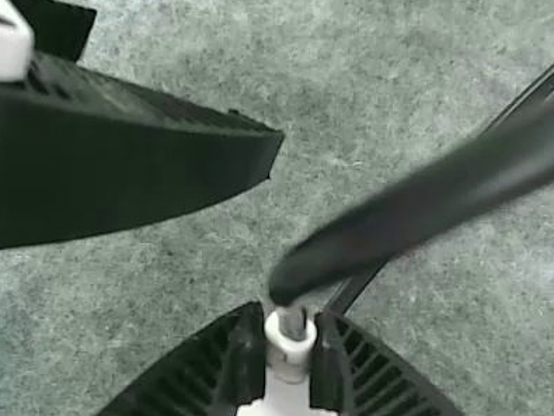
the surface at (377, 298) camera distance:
173 millimeters
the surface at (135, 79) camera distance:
190 millimeters
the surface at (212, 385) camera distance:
108 millimeters
